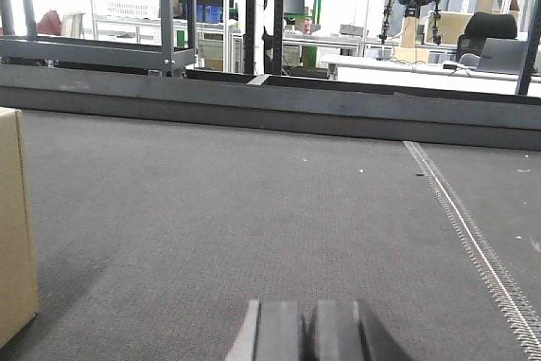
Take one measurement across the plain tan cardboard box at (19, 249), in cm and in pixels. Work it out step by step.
Actual size ≈ 14.8 cm
Edge pixels: (19, 111), (19, 330)
Size in the image = 330 − 111 = 219 px
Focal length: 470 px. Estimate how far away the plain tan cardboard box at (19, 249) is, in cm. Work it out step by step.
Distance from the camera = focal length × actual size ÷ size in the image = 470 × 14.8 ÷ 219 = 31.8 cm
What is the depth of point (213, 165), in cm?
70.1
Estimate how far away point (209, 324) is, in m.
0.351
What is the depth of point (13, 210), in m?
0.305
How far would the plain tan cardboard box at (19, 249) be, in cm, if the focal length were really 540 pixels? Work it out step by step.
Distance from the camera = focal length × actual size ÷ size in the image = 540 × 14.8 ÷ 219 = 36.5 cm
